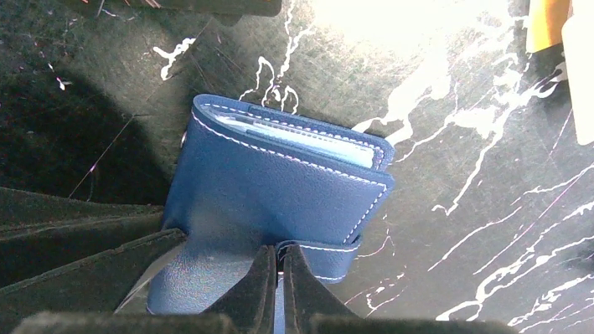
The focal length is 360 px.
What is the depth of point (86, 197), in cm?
13.9
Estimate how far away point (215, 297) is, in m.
0.162
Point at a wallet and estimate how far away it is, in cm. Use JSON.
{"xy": [282, 184], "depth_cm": 12.7}
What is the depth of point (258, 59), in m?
0.116
